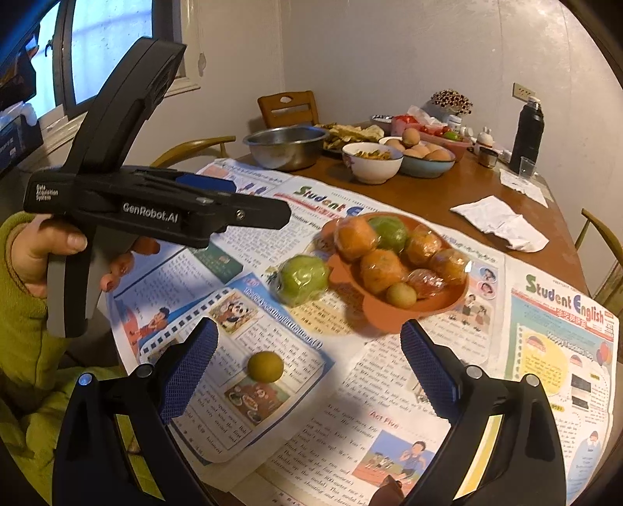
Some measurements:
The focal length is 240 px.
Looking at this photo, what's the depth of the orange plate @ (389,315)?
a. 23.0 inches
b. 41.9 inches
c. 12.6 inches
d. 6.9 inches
d. 6.9 inches
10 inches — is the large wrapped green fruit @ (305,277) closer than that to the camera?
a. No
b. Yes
b. Yes
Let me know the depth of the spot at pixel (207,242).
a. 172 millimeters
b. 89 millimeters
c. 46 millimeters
b. 89 millimeters
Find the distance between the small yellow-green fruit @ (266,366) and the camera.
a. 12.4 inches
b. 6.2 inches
b. 6.2 inches
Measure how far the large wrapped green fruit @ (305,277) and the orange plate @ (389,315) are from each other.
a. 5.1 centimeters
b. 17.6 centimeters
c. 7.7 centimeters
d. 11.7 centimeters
c. 7.7 centimeters
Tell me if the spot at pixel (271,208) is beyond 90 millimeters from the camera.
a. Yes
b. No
a. Yes
